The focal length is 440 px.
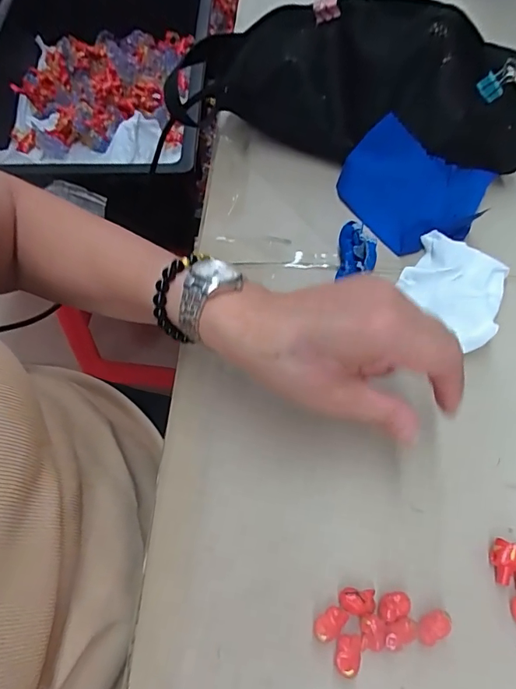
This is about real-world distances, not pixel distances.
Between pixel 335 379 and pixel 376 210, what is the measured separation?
8.75 inches

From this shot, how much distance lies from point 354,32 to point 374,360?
29.3cm

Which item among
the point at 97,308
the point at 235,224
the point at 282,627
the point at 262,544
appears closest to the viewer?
the point at 282,627

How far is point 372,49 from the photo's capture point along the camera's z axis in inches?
15.24

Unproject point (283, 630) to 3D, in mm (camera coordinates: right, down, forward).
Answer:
(15, 165, 229)

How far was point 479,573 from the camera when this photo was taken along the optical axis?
246mm

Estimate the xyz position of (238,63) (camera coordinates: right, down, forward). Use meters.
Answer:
(-0.016, -0.240, 0.436)

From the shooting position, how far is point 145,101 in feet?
2.24

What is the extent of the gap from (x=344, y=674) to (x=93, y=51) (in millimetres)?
863

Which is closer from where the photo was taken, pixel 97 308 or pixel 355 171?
pixel 97 308

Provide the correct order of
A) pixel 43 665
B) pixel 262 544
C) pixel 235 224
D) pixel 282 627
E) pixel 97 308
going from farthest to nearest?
1. pixel 235 224
2. pixel 97 308
3. pixel 262 544
4. pixel 282 627
5. pixel 43 665

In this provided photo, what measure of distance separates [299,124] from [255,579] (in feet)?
1.28

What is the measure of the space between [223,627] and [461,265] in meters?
0.30

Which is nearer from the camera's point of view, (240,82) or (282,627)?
(282,627)

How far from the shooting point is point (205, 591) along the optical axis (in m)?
0.24

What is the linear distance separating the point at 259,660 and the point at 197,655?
35 millimetres

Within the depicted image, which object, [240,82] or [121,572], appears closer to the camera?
[121,572]

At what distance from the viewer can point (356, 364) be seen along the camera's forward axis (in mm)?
225

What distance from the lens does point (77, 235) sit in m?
0.32

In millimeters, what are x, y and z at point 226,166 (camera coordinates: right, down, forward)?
(-28, -158, 442)

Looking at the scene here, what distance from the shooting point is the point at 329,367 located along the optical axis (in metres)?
0.23

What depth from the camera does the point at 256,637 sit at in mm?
227

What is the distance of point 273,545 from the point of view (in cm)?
25.5
